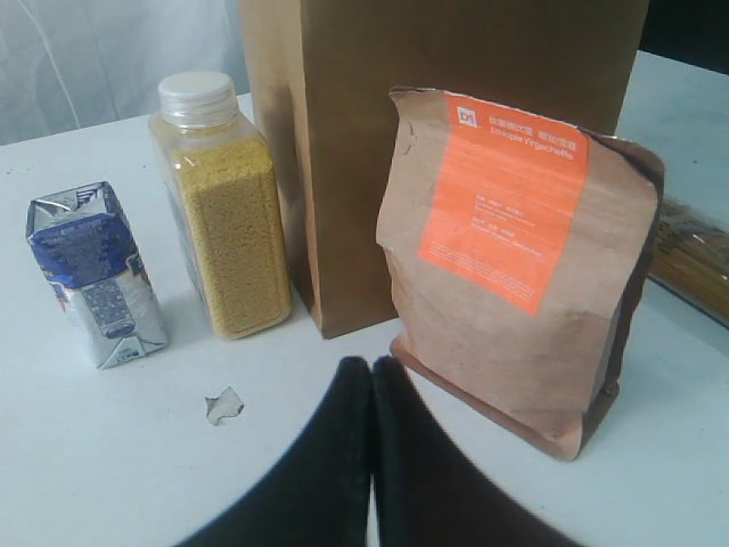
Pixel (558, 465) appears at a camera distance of 11.5 inches.
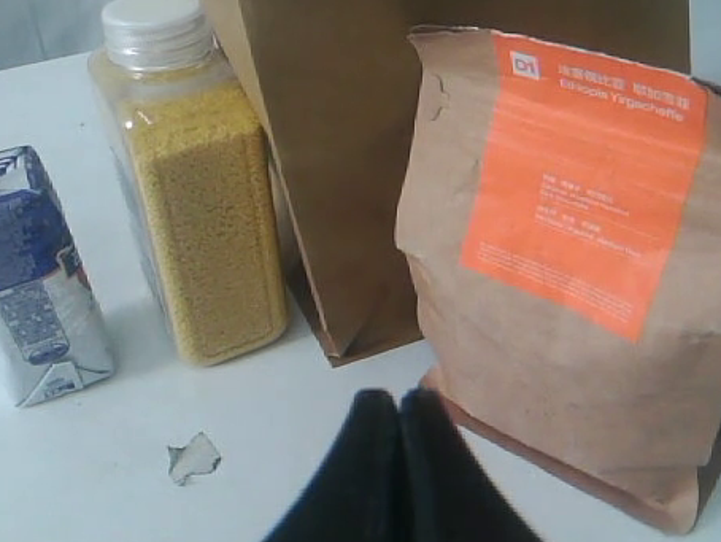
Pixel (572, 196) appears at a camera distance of 9.8 inches.
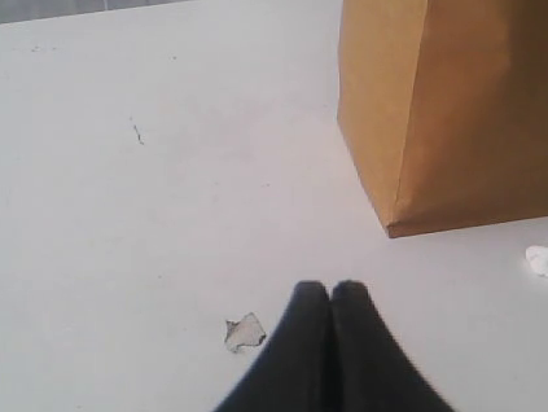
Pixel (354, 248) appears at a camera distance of 15.2 inches.
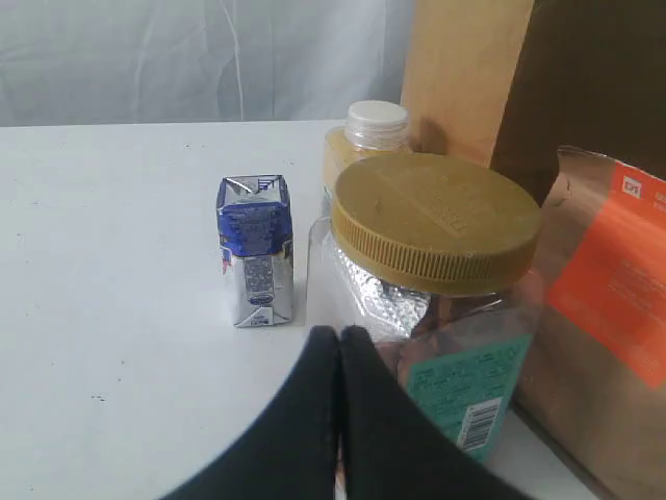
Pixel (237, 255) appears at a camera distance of 13.4 inches.
